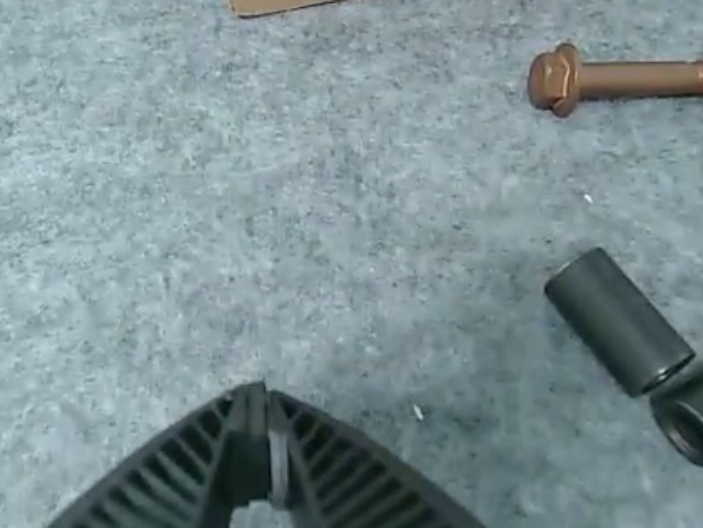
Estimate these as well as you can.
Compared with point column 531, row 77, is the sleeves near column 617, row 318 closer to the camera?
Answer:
Yes
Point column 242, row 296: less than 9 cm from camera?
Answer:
No
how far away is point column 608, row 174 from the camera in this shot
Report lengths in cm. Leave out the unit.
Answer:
22.4
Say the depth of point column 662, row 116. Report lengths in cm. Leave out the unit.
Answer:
23.5
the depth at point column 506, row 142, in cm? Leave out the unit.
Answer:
22.9
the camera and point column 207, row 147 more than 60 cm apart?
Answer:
No
